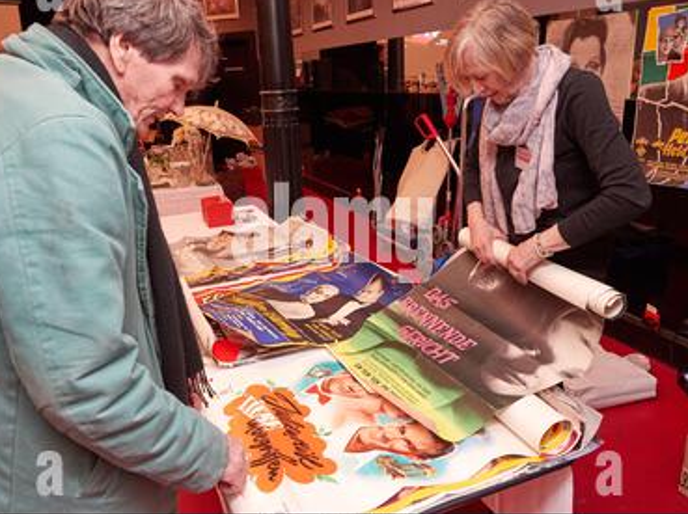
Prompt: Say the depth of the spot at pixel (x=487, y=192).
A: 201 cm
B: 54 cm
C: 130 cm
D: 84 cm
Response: A

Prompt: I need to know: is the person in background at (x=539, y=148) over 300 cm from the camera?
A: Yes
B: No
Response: B

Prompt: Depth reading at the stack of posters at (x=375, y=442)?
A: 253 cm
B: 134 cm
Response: B

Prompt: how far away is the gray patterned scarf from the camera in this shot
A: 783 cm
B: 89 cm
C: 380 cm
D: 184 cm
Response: D

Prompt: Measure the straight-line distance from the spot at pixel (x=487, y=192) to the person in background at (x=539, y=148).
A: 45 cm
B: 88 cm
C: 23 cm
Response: C

